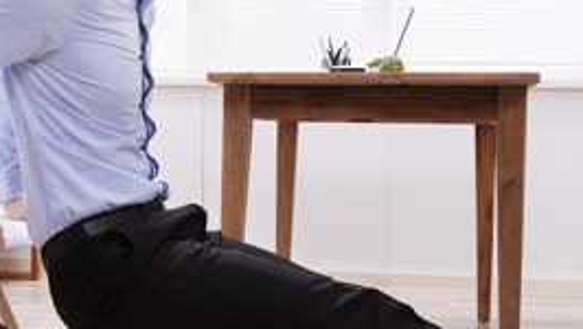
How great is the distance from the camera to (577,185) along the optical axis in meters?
3.86

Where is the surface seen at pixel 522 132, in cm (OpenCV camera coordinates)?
(55, -8, 239)

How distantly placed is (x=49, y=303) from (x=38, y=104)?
1.96 meters

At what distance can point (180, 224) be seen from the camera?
5.16ft

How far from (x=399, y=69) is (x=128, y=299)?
137 cm

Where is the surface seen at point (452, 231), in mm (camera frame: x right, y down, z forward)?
(623, 260, 3903)

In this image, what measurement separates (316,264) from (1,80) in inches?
97.5

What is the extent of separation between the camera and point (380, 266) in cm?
395

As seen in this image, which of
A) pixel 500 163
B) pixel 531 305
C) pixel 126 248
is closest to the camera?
pixel 126 248

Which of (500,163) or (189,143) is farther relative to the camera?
(189,143)

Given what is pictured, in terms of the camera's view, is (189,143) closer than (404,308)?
No

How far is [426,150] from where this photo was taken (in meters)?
3.90

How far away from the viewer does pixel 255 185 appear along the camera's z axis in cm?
399

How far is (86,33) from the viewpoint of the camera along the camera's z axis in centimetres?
153

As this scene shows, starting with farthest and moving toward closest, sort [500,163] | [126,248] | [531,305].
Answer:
1. [531,305]
2. [500,163]
3. [126,248]

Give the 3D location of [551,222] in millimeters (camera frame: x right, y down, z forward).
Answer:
(989, 222, 3866)

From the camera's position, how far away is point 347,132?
393cm

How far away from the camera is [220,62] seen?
4165 mm

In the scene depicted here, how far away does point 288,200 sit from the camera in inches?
109

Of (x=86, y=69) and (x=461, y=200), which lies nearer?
(x=86, y=69)

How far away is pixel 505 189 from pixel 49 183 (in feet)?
4.01

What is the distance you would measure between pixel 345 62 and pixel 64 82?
5.16 feet

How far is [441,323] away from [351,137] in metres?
1.00
